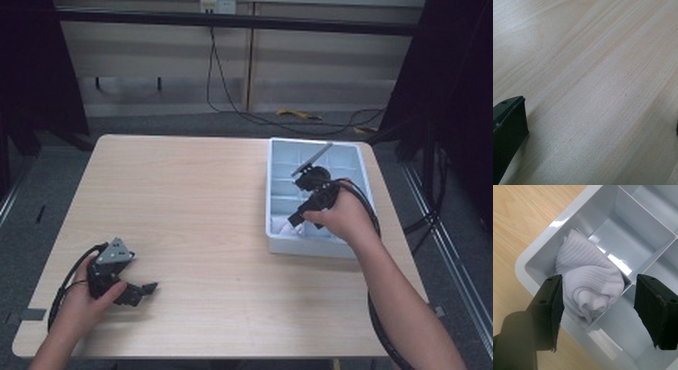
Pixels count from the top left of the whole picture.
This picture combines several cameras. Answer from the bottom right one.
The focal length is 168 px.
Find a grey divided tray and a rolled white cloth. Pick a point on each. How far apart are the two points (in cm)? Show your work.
Grey divided tray: at (537, 251), depth ≈ 13.5 cm
Rolled white cloth: at (589, 278), depth ≈ 14.7 cm
Difference in the image plane ≈ 4.7 cm
Depth difference = 14.7 - 13.5 = 1.2 cm
Distance = sqrt(difference in the image plane^2 + depth difference^2) = sqrt(4.7^2 + 1.2^2) = 4.9 cm
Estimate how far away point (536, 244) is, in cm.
13.6
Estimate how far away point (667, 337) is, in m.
0.073
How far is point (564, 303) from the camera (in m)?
0.156
